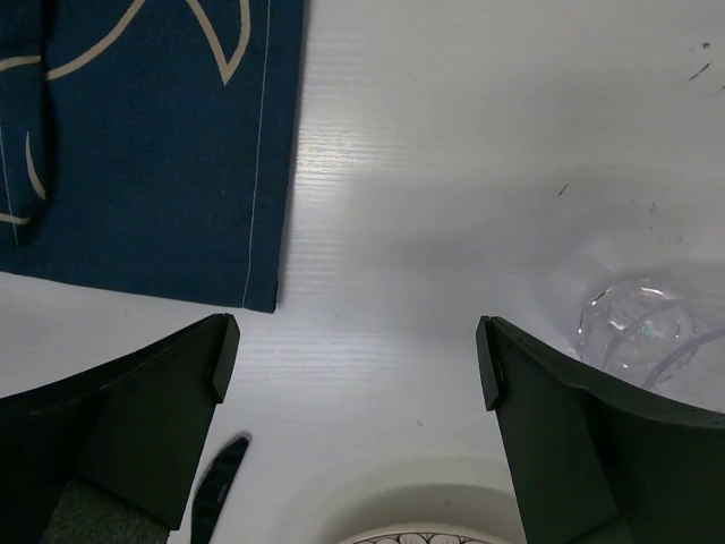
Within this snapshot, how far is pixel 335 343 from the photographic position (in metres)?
0.265

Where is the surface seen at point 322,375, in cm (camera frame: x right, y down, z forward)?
(-3.1, 6.5, 27.2)

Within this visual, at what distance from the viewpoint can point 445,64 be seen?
0.220 m

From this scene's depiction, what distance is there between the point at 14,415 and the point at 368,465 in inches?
9.83

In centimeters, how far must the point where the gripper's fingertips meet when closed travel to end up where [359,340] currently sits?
11.7

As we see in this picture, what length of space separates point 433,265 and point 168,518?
0.174 metres

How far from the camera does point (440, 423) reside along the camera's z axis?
0.896ft

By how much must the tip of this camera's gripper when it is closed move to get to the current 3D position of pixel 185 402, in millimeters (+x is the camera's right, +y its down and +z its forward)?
(-43, 16, -34)

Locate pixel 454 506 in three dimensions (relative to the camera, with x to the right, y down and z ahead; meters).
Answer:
(0.054, 0.155, 0.289)

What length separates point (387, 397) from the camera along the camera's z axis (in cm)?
27.2

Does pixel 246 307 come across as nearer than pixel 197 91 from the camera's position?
No

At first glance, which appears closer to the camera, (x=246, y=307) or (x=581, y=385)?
(x=581, y=385)

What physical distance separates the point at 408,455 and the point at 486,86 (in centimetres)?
22.0

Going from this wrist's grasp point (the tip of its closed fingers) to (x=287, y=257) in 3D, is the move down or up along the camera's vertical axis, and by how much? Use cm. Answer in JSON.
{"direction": "up", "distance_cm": 2.5}

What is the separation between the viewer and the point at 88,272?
26.9cm

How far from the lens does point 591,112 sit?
8.58 inches

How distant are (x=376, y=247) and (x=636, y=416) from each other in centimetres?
18.8

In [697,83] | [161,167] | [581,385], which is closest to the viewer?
[581,385]

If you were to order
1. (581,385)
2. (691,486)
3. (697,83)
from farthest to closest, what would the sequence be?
(697,83) → (581,385) → (691,486)

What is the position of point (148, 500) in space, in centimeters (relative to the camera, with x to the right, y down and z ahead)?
(-5.0, 5.1, 9.8)

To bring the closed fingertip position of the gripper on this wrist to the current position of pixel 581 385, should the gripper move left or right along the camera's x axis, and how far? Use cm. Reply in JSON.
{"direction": "right", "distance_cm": 4.6}

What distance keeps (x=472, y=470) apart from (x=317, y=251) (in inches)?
6.68

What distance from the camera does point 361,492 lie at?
0.294 metres

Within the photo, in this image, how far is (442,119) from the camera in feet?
0.743

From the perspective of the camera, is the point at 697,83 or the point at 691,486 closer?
the point at 691,486

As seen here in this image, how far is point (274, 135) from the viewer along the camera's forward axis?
236 mm

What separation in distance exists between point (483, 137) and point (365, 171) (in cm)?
6.3
